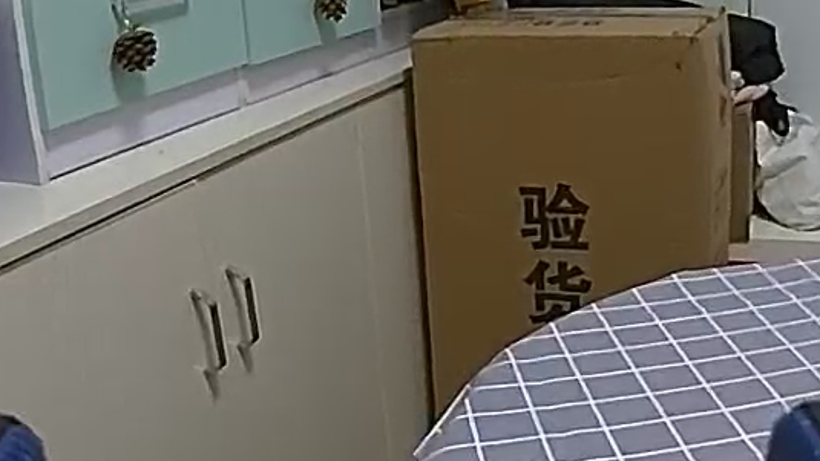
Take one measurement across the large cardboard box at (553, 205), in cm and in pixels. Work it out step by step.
True size ≈ 47.5 cm
Endpoints: (422, 214), (731, 193)
Apparent size = sqrt((731 - 422)^2 + (214 - 193)^2) = 310 px
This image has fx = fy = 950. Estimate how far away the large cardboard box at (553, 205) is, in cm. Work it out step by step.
Distance from the camera = focal length * true size / apparent size = 950 * 47.5 / 310 = 145.6 cm
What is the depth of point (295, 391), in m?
1.214
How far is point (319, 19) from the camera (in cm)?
139.1
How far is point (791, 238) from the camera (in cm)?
164.3
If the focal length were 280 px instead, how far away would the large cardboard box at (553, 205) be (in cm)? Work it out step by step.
Distance from the camera = focal length * true size / apparent size = 280 * 47.5 / 310 = 42.9 cm
